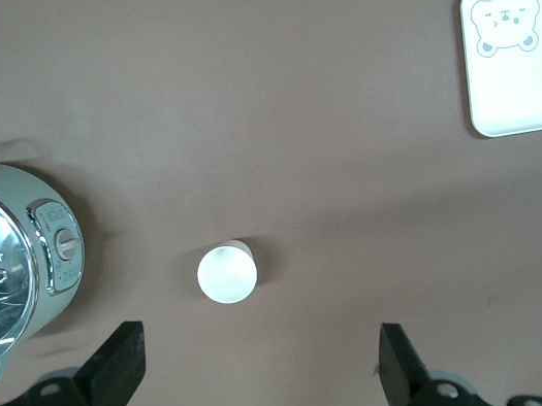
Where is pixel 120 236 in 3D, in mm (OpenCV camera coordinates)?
(-224, 50, 604)

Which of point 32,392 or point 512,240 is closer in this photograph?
point 32,392

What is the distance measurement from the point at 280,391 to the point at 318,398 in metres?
0.062

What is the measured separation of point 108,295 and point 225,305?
17.6 centimetres

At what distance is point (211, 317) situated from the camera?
62.2 centimetres

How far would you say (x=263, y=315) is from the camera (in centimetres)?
62.1

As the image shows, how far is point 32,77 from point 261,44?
1.074 feet

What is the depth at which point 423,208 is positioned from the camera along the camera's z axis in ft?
1.964

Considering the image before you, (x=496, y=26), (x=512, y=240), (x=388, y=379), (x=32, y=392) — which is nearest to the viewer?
(x=32, y=392)

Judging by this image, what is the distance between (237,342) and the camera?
627 mm

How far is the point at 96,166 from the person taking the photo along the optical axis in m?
0.589

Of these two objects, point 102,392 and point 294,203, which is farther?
point 294,203

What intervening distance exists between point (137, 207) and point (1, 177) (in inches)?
6.71

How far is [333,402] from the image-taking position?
64.0cm

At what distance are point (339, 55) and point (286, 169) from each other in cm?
18.2

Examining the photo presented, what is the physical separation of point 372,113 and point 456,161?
0.148m

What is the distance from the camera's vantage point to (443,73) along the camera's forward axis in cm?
57.1

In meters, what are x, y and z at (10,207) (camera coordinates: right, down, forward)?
(-0.299, 0.005, 0.469)

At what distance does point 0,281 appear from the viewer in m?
0.531

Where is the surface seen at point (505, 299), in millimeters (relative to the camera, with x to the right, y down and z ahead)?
(372, 153, 619)

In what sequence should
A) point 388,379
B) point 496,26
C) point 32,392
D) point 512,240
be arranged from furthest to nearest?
point 512,240 > point 496,26 > point 388,379 > point 32,392

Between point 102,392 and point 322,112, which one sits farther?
point 322,112

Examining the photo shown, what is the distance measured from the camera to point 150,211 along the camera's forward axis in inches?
23.58
